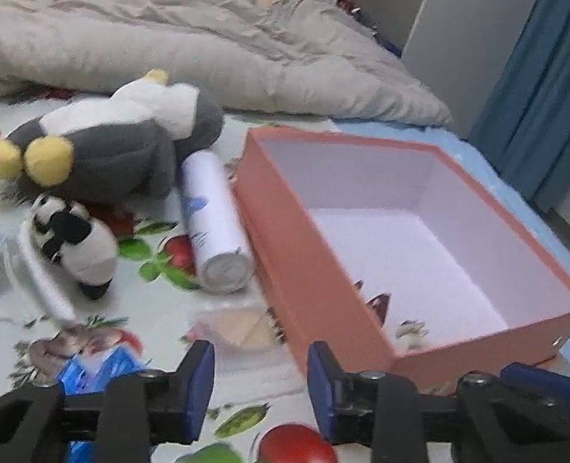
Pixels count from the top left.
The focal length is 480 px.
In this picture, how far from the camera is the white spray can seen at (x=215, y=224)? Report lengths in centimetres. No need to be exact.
about 50cm
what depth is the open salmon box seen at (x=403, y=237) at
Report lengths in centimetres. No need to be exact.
about 68cm
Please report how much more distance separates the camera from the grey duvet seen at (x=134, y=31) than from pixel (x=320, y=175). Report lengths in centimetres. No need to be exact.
about 12cm
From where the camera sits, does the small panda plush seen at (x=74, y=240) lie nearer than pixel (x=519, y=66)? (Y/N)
Y
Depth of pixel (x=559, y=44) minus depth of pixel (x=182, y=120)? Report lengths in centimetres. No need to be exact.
about 147cm
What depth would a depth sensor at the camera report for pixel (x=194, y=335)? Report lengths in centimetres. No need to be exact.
about 44cm
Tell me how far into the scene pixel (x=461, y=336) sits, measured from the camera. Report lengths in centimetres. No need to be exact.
about 54cm
